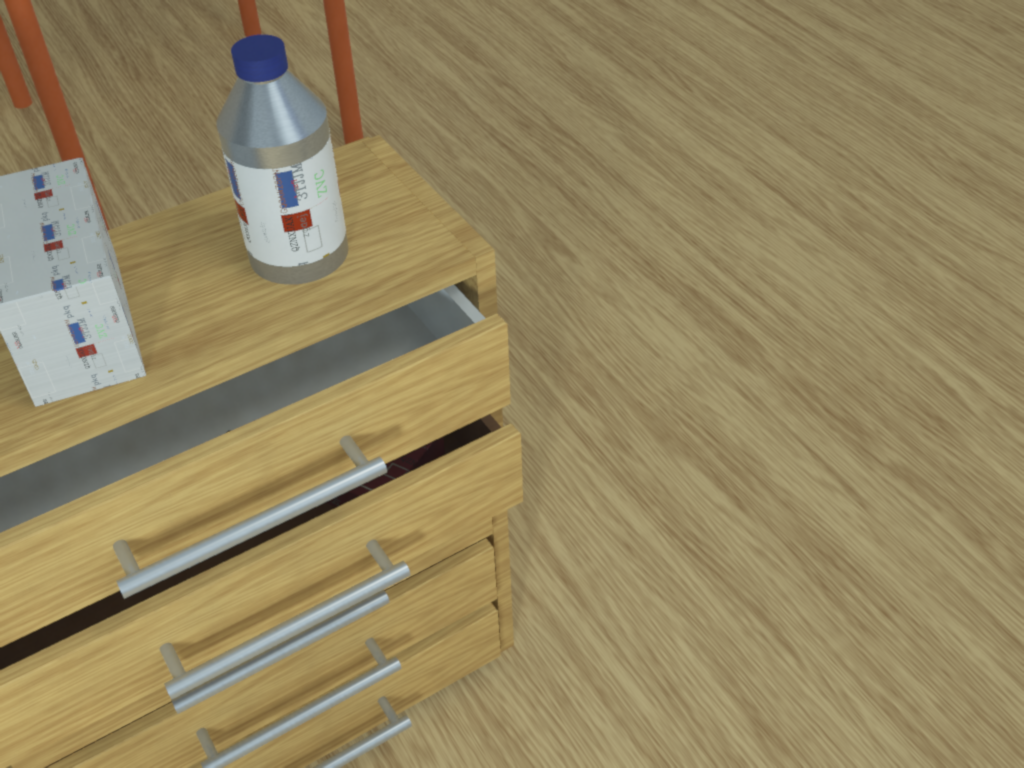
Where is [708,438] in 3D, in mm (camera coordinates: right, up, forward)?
(214, -59, 1267)

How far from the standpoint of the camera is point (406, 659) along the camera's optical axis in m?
0.982

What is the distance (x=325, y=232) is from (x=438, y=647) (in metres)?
0.425

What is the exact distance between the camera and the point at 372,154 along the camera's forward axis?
2.742 feet

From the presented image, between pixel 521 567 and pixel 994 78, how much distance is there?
1.142m

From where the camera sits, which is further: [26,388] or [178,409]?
[178,409]

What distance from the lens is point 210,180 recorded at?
1.632 m

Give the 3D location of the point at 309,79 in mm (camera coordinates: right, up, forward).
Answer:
(-316, 475, 1814)

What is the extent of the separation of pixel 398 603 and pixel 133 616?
26.8 centimetres

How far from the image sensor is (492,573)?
0.972 metres

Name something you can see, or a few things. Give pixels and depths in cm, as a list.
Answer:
- box [62, 286]: 62.2 cm

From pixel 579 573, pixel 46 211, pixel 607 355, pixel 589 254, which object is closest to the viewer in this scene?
pixel 46 211

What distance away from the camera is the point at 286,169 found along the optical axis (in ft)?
2.219

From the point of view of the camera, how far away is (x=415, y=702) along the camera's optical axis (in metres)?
1.032

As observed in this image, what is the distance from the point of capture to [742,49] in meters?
1.841

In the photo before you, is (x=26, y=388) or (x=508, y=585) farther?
(x=508, y=585)

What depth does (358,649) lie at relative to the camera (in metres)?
0.931

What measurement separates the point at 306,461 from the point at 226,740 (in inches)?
12.64
